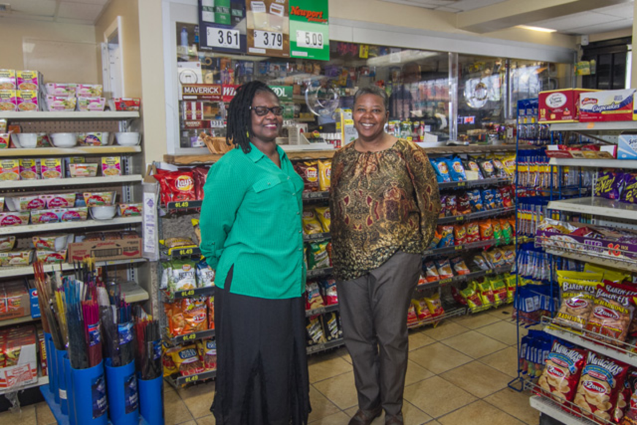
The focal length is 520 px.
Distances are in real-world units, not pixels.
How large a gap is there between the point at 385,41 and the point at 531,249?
2412mm

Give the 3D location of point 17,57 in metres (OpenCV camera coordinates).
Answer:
(-2.81, -1.45, 4.89)

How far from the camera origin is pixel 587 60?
692 centimetres

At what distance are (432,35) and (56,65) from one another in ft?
12.1

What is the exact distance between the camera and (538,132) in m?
3.67

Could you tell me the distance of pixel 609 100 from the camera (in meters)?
2.81

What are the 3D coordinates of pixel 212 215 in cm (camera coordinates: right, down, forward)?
(-47, 1, 232)

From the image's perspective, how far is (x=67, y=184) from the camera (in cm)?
399

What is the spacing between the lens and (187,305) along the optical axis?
12.4 ft

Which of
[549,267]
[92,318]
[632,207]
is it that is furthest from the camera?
[549,267]

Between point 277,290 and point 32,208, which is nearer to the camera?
point 277,290

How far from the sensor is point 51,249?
3.84 meters

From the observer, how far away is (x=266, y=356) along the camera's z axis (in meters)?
2.35

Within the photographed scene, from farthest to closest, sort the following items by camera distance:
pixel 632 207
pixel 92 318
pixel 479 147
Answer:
pixel 479 147, pixel 632 207, pixel 92 318

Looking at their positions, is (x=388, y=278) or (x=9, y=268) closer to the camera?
(x=388, y=278)

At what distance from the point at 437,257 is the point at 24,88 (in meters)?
3.84

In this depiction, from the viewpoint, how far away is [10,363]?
3.56m

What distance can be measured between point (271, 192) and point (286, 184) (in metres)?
0.09

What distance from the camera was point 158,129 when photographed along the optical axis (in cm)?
389

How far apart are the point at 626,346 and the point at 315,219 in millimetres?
2378

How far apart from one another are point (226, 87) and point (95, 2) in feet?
5.01

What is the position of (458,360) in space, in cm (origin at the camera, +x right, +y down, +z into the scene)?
(114, 120, 426)

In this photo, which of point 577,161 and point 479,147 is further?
point 479,147
